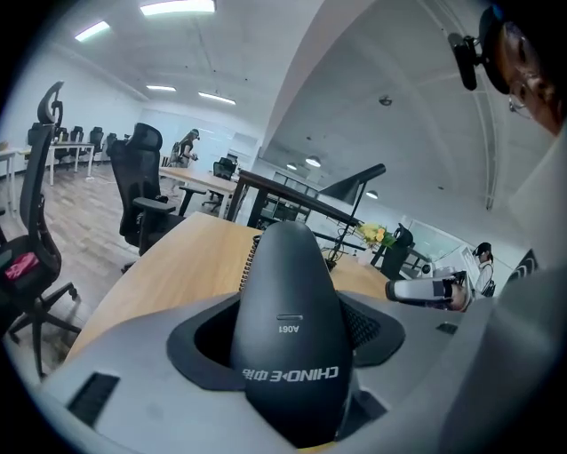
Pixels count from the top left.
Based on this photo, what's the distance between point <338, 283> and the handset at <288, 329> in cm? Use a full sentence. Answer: Measured in 3D, the distance from point <338, 283> to the handset at <288, 329> is 49.8 cm.
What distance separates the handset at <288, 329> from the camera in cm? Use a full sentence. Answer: Measured from the camera, the handset at <288, 329> is 6.7 cm away.
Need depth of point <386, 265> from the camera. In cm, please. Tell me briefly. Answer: The depth at point <386, 265> is 95.7 cm.
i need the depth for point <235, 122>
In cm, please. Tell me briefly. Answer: Looking through the camera, point <235, 122> is about 395.3 cm away.
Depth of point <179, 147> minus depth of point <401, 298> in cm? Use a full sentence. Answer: Along the optical axis, point <179, 147> is offset behind point <401, 298> by 204.0 cm.
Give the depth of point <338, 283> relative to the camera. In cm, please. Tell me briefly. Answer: The z-distance from the camera to point <338, 283> is 48.5 cm.
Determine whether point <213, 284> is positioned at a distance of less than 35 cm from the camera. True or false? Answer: true
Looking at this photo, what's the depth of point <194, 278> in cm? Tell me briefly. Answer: The depth of point <194, 278> is 26.0 cm.
